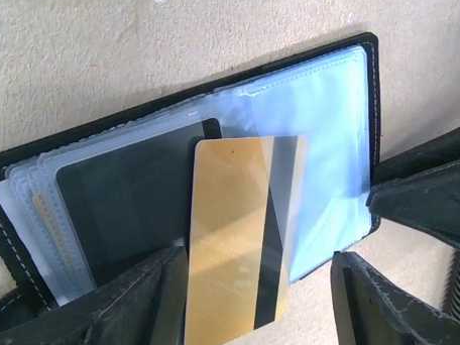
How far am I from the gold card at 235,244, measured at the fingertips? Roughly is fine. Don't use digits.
two centimetres
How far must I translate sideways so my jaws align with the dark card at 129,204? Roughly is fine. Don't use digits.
four centimetres to the left
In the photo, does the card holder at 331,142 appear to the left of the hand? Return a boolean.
false
